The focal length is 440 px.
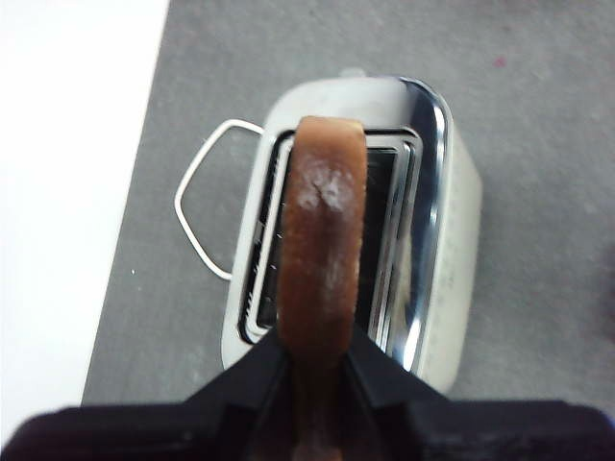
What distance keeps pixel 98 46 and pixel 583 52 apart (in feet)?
2.002

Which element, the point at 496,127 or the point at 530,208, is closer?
the point at 530,208

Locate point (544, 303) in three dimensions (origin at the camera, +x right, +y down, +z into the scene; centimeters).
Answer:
(21.1, 6.7, 40.3)

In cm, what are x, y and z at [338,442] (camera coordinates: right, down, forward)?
(0.6, 5.4, 11.1)

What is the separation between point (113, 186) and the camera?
26.34 inches

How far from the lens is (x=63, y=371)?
62.5 cm

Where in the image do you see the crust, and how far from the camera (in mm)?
[321,241], 88 mm

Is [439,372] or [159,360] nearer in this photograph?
[439,372]

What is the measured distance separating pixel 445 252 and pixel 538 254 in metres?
0.168

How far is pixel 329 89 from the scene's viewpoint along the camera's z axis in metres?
0.345

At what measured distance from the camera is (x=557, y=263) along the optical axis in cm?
40.4

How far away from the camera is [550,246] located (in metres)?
0.409

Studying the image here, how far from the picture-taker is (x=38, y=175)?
0.569m

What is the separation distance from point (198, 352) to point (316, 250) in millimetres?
536

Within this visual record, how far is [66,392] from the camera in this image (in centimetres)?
63.3

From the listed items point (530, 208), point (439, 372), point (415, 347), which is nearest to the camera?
point (415, 347)

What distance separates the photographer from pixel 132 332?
2.098 ft
